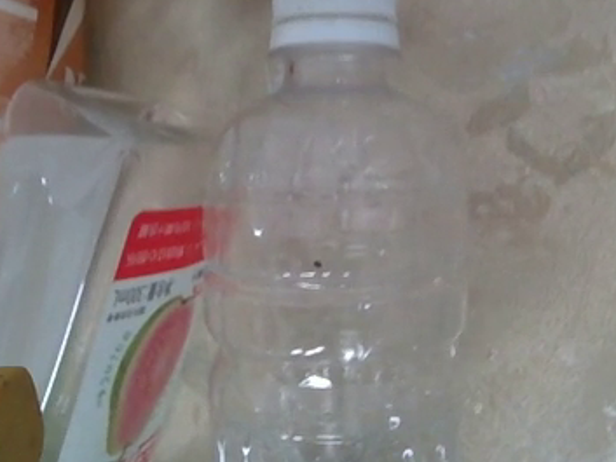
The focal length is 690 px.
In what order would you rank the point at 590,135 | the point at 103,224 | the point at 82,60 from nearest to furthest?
the point at 103,224
the point at 590,135
the point at 82,60

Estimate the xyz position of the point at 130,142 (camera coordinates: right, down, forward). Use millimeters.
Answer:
(-40, -20, 156)

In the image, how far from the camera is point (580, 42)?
6.87 inches

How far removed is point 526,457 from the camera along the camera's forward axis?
193 millimetres

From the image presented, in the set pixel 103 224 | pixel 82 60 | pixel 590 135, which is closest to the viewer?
pixel 103 224

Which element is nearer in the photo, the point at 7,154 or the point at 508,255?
the point at 7,154

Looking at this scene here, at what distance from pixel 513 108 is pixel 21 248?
12.8cm

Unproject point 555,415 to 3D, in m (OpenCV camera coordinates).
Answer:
(0.068, 0.050, 0.189)

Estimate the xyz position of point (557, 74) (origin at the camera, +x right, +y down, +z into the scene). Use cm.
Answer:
(6.7, -4.2, 17.7)

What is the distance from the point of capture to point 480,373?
194 mm

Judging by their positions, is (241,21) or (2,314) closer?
(2,314)

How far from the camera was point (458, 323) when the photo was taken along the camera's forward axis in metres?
0.186

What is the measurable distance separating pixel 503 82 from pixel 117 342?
11.9 cm

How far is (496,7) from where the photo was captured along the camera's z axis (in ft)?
0.592

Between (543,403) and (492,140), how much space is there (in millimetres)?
73

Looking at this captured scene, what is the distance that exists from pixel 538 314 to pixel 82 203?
120 mm

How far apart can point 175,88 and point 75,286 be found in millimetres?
82

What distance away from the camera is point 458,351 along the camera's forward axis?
0.196m

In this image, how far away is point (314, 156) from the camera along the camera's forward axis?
0.145m

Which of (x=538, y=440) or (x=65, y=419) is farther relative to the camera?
(x=538, y=440)

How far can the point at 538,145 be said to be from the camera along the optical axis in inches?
7.15

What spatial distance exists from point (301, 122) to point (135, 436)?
10.4 cm

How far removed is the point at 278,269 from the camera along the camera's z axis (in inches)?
5.77
